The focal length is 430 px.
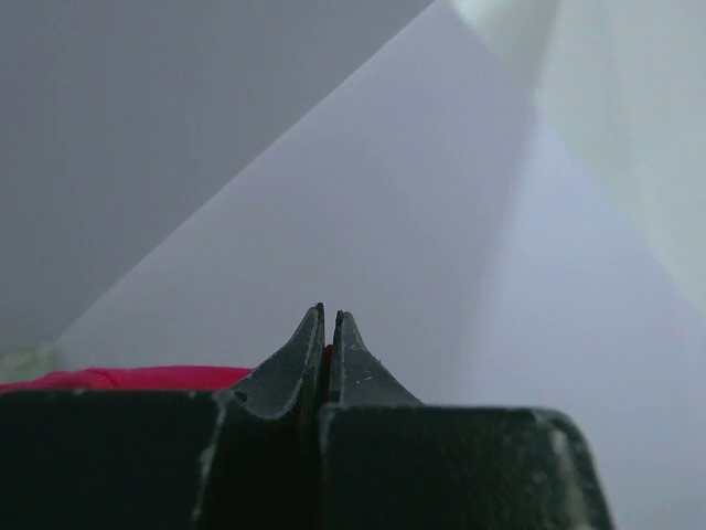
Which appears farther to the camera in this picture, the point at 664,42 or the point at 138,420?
the point at 664,42

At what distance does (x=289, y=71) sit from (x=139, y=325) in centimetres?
48.7

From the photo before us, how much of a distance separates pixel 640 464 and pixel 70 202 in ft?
2.84

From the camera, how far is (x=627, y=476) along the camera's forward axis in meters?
0.66

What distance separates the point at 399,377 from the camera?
2.266 ft

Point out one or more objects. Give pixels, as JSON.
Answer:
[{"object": "pink cloth", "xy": [132, 378]}]

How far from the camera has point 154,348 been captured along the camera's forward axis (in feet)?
2.42

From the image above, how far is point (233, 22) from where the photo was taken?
1.421 feet

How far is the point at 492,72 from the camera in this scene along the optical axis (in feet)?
2.19

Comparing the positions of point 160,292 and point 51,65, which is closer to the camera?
point 51,65

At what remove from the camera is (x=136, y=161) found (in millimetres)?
506

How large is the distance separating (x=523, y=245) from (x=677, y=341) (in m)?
0.27

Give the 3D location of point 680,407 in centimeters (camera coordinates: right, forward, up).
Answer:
(50.2, 65.2, -21.4)

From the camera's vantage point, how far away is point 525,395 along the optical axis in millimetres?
672

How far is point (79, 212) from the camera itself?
1.666ft

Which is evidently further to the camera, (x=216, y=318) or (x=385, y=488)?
(x=216, y=318)

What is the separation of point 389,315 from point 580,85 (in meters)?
0.48

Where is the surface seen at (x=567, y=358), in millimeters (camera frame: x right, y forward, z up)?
(335, 665, -140)
